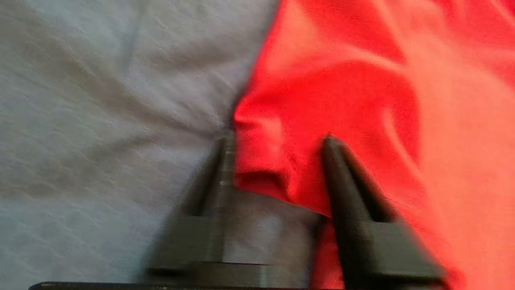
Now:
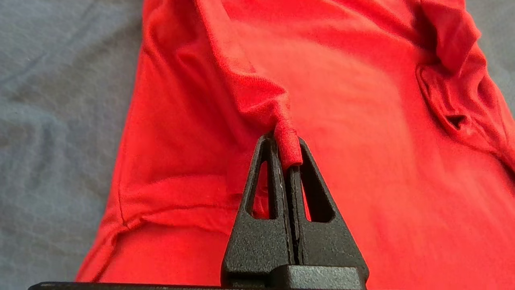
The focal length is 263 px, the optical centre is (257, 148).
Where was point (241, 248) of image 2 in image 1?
on the gripper
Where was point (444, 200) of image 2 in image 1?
out of view
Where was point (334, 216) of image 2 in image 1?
on the gripper
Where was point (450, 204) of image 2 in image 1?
out of view
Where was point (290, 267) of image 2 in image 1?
on the gripper
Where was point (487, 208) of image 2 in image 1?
out of view
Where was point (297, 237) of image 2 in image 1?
on the gripper
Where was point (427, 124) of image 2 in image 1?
out of view
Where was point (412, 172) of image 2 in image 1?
out of view
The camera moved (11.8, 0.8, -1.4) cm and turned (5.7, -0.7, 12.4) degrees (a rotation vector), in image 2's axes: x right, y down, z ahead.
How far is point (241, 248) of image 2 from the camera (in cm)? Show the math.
Same point in image 1: it moves with the camera, so can't triangulate
Depth: about 7.4 cm
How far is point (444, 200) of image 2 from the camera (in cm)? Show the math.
Same point in image 1: out of view, so can't triangulate
Depth: about 23.0 cm
